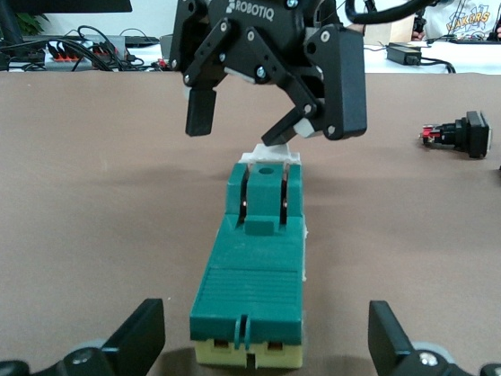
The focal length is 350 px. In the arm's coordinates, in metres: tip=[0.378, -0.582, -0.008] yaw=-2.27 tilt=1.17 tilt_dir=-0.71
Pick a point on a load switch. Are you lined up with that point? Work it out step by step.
Load switch: at (253, 273)
Spot straight below the gripper: (266, 320)
Gap right in the image ≈ -0.005 m
Gap up in the image ≈ -0.002 m
Image right, in the arm's axes = (cos(yaw), sin(yaw)) = (cos(-2.27), sin(-2.27)) = (-0.644, -0.765)
Image up, in the arm's axes = (-sin(yaw), cos(yaw)) = (0.765, -0.644)
Move = gap right × image right + gap up × image up = -0.005 × (-0.644, -0.765) + (-0.002) × (0.765, -0.644) = (0.002, 0.005) m
Goal = tip + move = (0.378, -0.582) + (0.002, 0.005) = (0.380, -0.577) m
Length of the move = √(0.002² + 0.005²) = 0.005 m
Lined up (within 0.02 m)? 0.005 < 0.02, so yes
